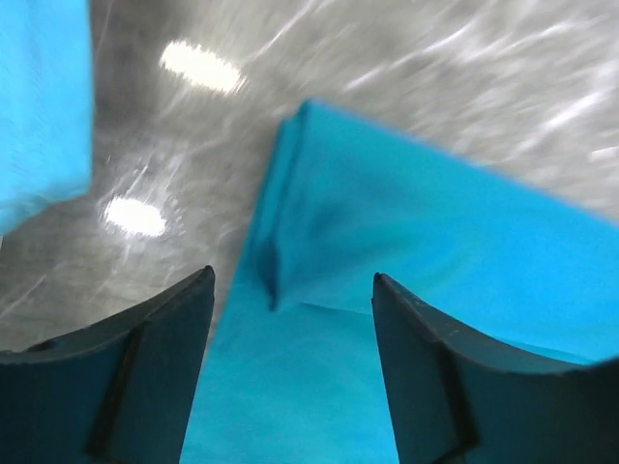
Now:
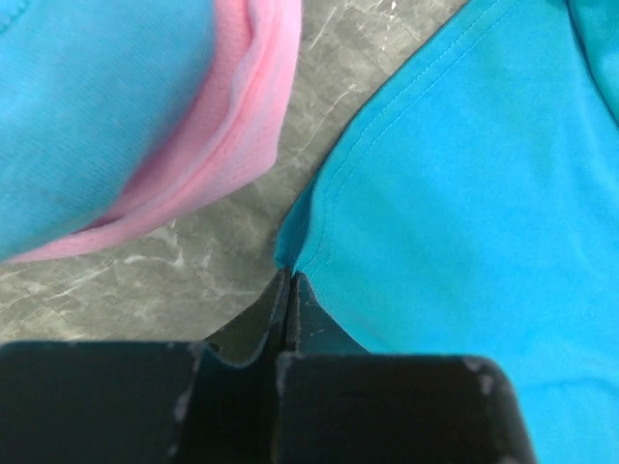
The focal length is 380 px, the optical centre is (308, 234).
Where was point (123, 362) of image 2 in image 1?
on the gripper
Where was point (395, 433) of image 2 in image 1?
on the gripper
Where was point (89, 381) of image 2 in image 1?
on the gripper
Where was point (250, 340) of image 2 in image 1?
on the gripper
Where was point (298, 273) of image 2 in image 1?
on the gripper
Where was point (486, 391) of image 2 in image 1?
on the gripper
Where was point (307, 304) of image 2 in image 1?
on the gripper
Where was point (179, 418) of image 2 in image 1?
on the gripper
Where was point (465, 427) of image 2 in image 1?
on the gripper
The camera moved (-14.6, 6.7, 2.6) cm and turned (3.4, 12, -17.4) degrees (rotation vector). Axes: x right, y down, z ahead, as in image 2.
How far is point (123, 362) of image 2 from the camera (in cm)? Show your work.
Match in image 1: it moves with the camera, so can't triangulate
Depth ≈ 3.3 cm
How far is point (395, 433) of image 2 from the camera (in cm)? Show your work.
Match in image 1: it moves with the camera, so can't triangulate
Depth ≈ 2.9 cm
